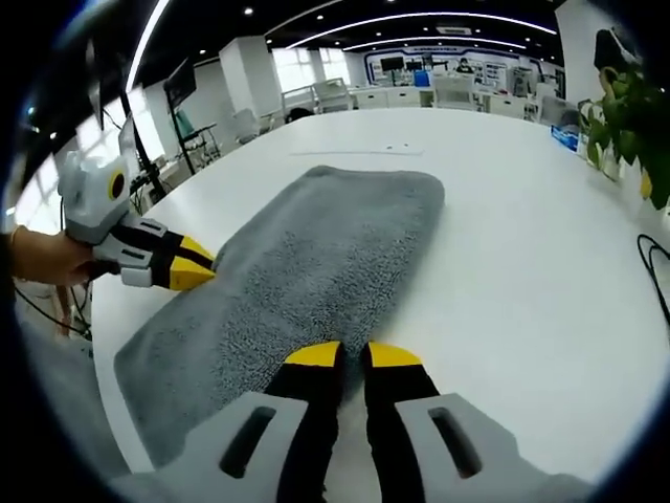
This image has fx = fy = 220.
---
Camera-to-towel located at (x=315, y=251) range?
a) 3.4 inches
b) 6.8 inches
b
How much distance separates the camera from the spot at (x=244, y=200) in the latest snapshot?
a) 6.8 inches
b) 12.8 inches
b
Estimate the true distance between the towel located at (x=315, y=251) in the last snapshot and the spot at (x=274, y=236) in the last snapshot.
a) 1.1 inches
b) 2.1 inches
b
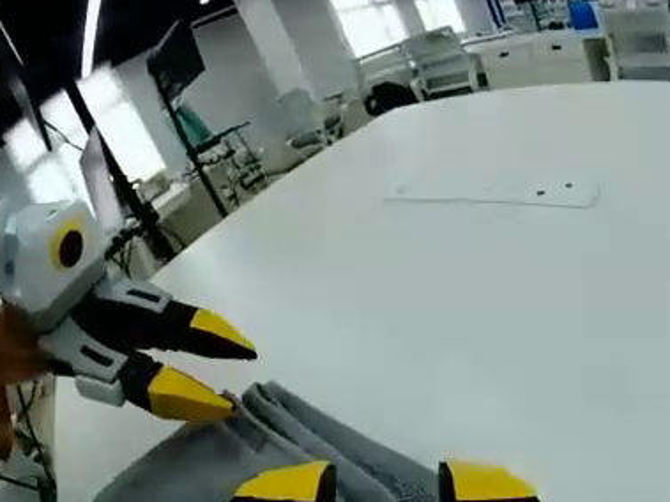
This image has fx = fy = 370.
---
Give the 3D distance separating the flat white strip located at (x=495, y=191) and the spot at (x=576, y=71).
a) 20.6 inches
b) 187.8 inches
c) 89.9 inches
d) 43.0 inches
c
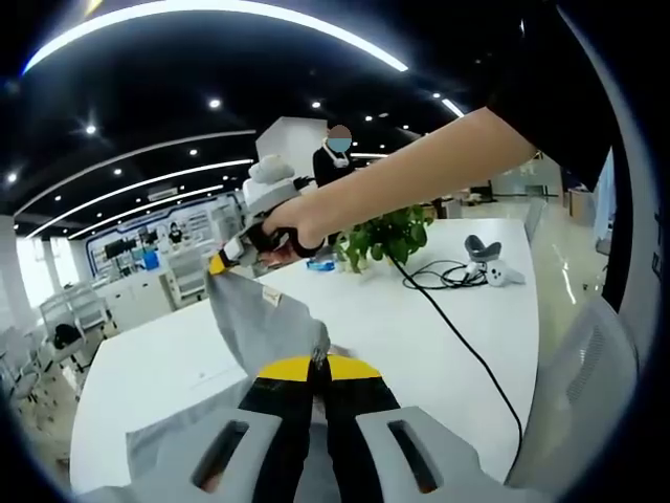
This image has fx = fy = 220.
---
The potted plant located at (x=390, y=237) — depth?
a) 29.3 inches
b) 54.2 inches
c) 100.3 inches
a
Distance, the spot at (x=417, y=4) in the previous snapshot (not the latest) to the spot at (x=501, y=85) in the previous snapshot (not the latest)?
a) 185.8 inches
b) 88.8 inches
a
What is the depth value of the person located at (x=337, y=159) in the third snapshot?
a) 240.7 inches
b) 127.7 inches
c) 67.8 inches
c
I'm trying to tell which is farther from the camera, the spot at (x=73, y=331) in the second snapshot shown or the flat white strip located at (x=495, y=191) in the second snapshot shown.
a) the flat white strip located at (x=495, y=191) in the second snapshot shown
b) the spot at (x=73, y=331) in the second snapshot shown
a
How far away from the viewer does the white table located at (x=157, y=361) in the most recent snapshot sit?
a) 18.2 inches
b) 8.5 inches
a
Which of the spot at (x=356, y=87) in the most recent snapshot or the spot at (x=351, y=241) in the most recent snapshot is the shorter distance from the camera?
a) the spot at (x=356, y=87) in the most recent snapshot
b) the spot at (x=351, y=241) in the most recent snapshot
b
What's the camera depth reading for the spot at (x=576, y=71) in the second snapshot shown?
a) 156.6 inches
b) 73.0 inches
b
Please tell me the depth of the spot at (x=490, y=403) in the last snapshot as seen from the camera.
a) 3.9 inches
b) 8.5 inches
b
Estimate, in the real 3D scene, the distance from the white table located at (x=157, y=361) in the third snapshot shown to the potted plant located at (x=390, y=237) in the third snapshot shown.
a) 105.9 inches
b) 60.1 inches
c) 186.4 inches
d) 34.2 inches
d
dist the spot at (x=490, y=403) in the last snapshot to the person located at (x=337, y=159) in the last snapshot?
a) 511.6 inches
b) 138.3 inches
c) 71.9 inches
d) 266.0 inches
c
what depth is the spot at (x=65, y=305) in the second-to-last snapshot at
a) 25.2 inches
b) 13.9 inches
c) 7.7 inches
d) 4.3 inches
c
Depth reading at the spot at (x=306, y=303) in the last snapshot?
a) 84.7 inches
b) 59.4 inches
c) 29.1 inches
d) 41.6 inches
c
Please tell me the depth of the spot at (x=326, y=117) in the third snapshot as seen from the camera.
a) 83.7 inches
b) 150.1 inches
b
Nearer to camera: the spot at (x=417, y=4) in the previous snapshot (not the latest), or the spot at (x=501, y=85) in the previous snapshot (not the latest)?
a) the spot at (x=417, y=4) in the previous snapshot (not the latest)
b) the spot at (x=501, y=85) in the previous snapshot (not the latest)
b
